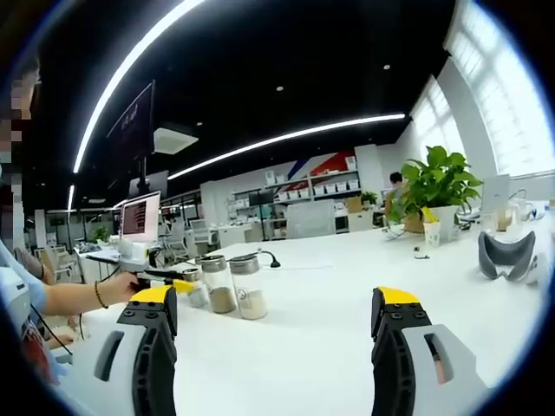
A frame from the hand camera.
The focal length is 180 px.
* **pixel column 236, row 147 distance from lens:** 423 centimeters
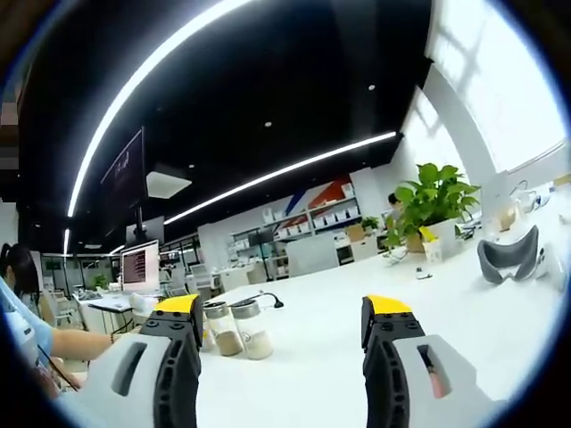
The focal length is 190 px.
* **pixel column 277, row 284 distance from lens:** 112 centimeters
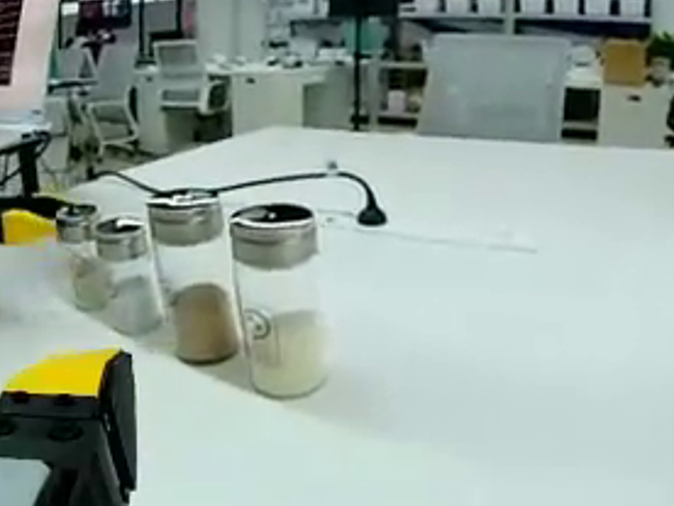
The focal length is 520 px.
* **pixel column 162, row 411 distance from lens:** 33 centimeters
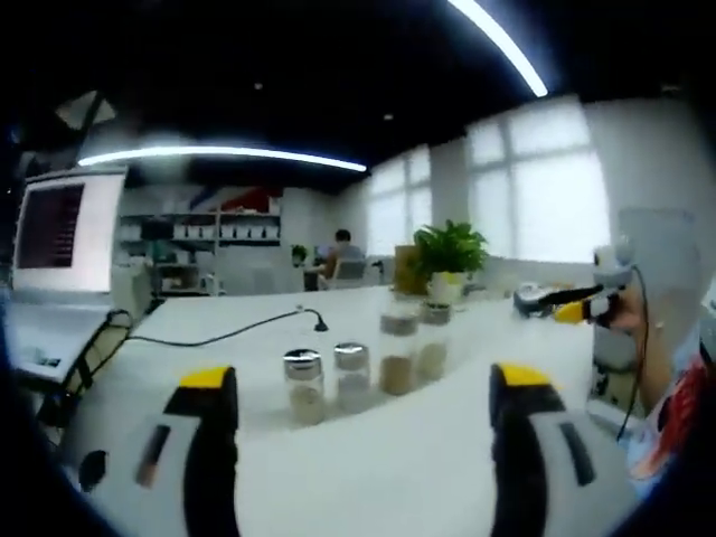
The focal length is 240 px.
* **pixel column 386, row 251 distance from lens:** 418 centimeters
